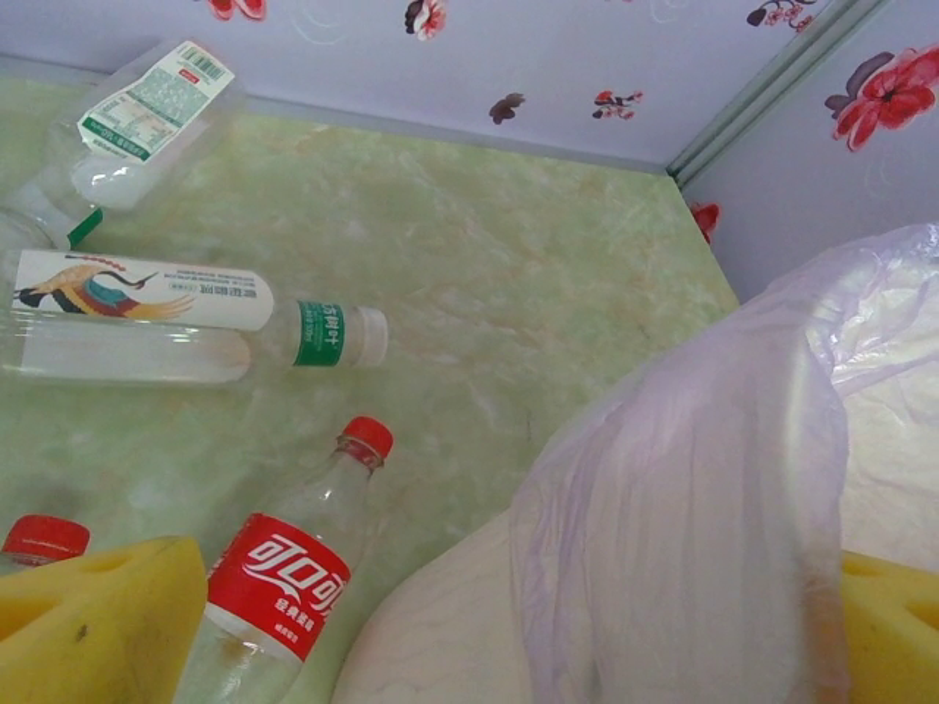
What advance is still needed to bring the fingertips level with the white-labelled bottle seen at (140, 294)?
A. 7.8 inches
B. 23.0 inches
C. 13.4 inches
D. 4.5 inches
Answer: A
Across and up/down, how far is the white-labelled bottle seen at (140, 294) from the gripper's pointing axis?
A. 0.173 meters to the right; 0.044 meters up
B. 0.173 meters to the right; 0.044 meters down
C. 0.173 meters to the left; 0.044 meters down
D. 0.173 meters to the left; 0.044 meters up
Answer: C
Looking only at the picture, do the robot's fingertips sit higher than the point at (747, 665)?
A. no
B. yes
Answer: B
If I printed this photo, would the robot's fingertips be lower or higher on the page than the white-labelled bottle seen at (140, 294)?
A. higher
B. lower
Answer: B
